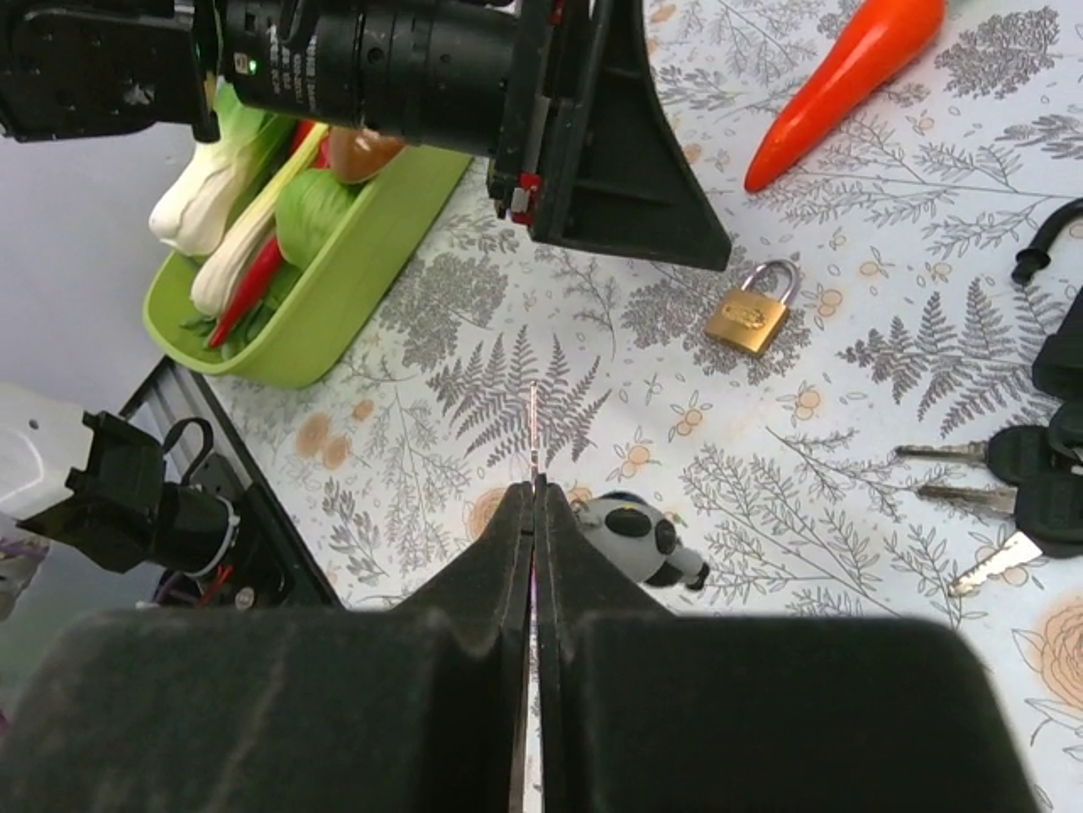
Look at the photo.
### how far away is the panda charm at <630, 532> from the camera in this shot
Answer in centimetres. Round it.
17 cm.

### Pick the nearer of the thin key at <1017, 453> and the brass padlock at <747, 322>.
The thin key.

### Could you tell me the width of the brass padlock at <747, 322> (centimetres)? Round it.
3 cm.

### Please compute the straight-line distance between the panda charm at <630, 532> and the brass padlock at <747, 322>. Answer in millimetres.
221 mm.

